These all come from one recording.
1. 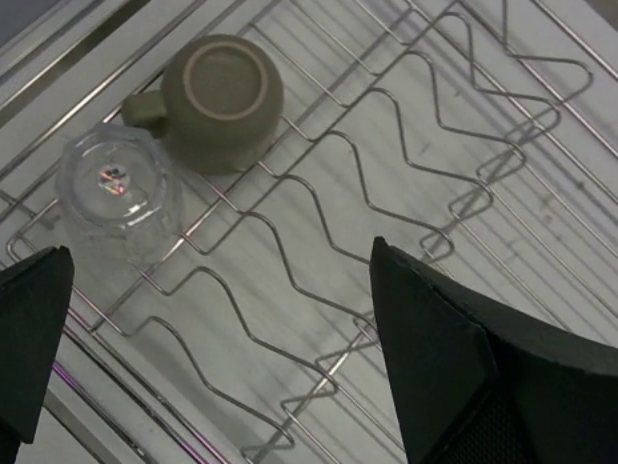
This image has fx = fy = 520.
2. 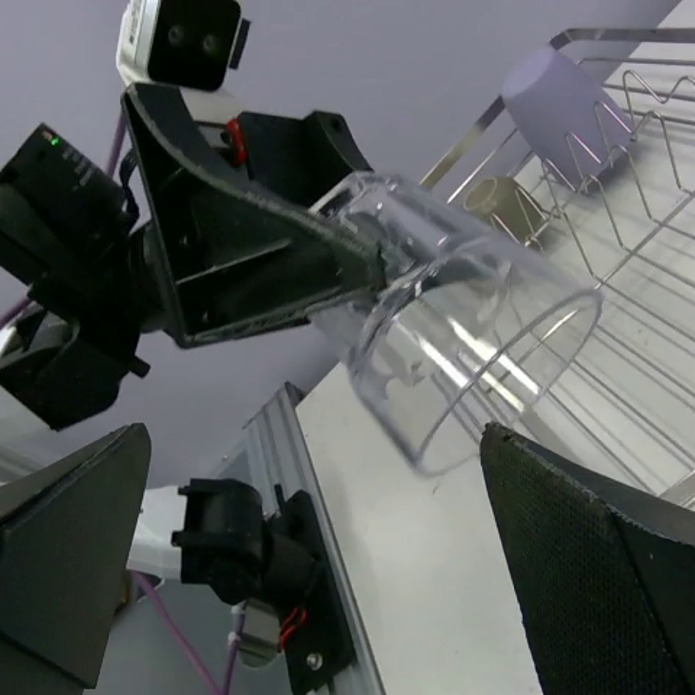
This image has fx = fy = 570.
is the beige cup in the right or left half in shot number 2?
right
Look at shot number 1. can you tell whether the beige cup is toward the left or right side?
left
